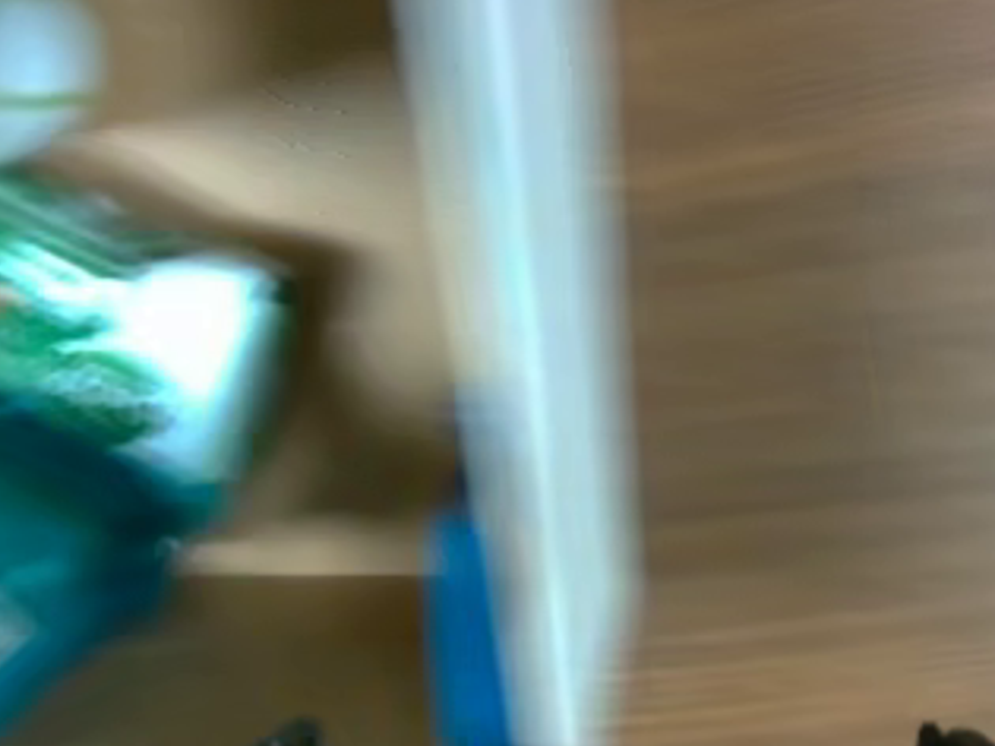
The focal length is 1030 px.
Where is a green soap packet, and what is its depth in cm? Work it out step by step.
Position in the image: (71, 311)
Edges: (37, 410), (117, 214)
Span in pixels = √((117 - 37)² + (410 - 214)²) = 212 px
Actual span ≈ 5.1 cm
Depth = focal length × actual span / span in pixels = 1030 × 5.1 / 212 = 24.8 cm
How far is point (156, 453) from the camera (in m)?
0.252
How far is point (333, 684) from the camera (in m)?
0.248
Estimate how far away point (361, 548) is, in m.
0.284
